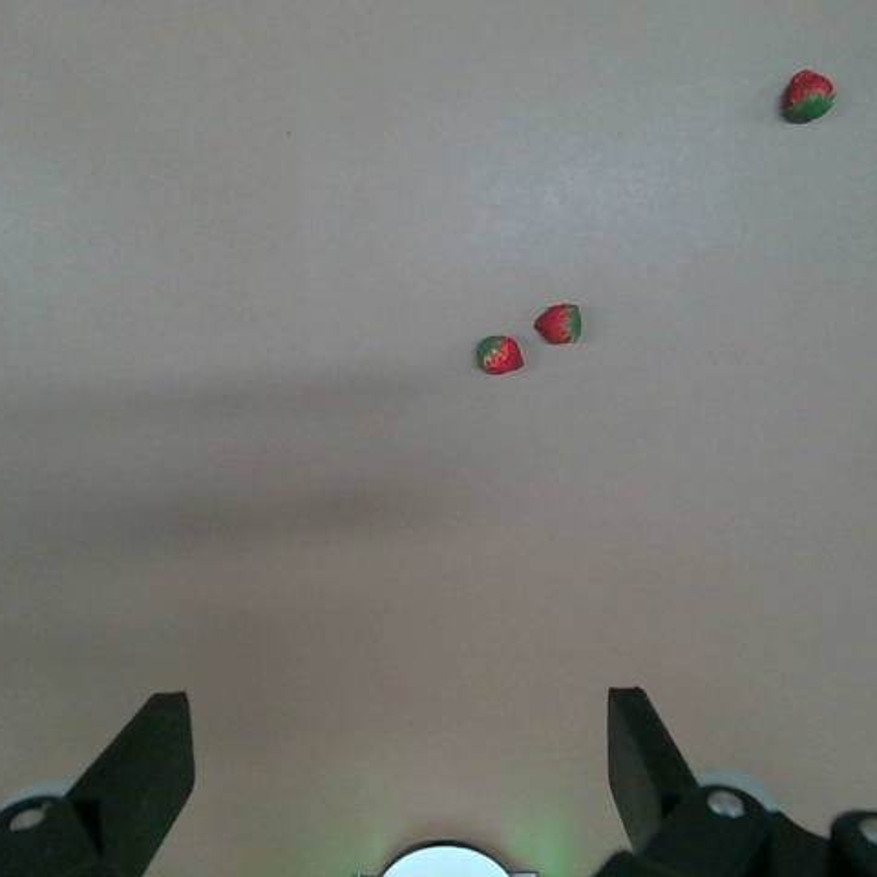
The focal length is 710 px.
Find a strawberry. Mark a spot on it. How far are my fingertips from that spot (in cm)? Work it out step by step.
Where the fingertips would meet: at (400, 698), depth: about 16.4 cm
Strawberry: at (810, 99), depth: about 53.2 cm
Forward = object depth - fingertip depth = 53.2 - 16.4 = 36.8 cm
Right of the fingertips: about 28.7 cm
Down from the fingertips: about -32.0 cm
Total distance = sqrt(forward^2 + right^2 + down^2) = sqrt(36.8^2 + 28.7^2 + (-32.0)^2) = 56.6 cm
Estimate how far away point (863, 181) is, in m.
0.56
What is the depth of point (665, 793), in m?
0.11
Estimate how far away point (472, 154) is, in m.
0.56
